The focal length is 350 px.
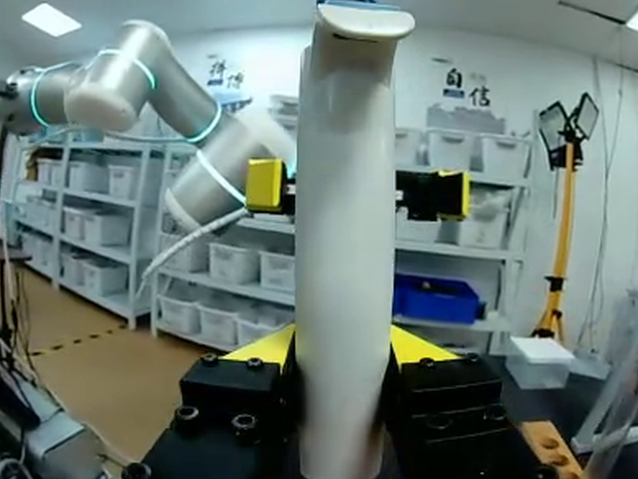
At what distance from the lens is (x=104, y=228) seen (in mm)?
2499

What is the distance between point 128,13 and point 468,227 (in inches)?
133.58

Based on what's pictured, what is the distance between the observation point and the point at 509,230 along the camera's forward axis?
206.4 centimetres

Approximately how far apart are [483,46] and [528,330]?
219.9 cm

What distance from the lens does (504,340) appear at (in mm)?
1884

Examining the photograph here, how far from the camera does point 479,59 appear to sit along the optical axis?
2.186 metres

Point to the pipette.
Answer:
(345,246)

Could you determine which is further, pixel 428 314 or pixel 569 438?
pixel 428 314

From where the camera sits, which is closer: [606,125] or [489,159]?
[489,159]

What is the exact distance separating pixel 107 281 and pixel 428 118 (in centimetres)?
288.7

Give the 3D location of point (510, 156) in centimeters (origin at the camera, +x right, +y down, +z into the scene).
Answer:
(108.9, -45.2, 171.1)

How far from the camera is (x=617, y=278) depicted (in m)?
1.945

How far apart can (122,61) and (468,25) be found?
8.623 feet

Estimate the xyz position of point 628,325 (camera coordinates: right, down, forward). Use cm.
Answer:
(247.5, 80.3, 190.5)

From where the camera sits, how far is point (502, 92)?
2.154 m

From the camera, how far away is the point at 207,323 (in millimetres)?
2137

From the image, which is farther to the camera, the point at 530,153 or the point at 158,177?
the point at 158,177

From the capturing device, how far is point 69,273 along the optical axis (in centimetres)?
259.0
